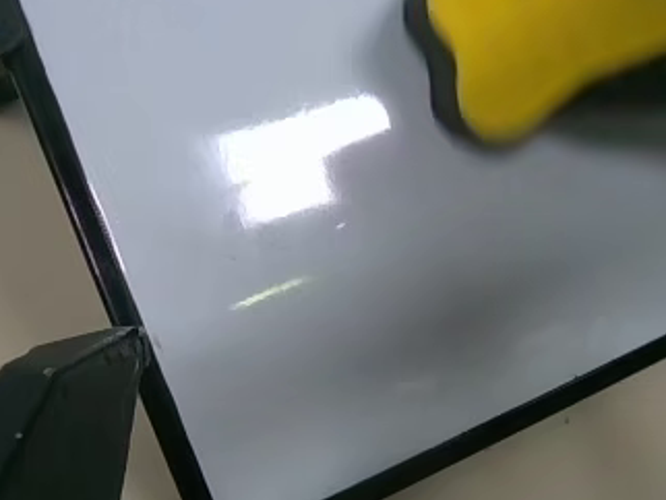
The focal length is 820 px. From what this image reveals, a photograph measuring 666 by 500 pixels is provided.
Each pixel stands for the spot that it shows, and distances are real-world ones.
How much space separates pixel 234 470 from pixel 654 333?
0.294 feet

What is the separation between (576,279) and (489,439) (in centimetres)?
3.7

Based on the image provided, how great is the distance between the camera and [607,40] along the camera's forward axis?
147 millimetres

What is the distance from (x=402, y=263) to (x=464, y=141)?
0.092 feet

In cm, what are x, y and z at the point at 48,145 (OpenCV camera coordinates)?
(-4.9, -1.8, 14.2)

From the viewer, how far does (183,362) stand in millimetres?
143

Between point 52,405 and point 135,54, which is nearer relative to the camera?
point 52,405

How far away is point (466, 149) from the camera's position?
0.162 metres

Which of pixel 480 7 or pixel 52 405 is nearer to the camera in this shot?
pixel 52 405

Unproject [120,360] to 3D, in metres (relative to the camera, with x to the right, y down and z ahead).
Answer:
(-0.025, 0.013, 0.096)

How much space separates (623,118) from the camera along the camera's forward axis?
171mm

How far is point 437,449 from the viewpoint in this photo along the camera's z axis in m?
0.152

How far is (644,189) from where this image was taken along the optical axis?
171 mm

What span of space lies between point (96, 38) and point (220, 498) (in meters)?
0.084

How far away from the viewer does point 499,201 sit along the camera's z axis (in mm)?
162

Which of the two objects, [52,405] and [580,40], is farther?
[580,40]

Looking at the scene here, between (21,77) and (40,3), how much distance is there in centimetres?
1.4

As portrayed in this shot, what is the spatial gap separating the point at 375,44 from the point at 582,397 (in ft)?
0.265

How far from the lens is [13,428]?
69 millimetres

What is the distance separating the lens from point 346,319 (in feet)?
0.497

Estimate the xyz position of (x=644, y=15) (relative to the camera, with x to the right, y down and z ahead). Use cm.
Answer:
(5.6, -4.2, 14.7)
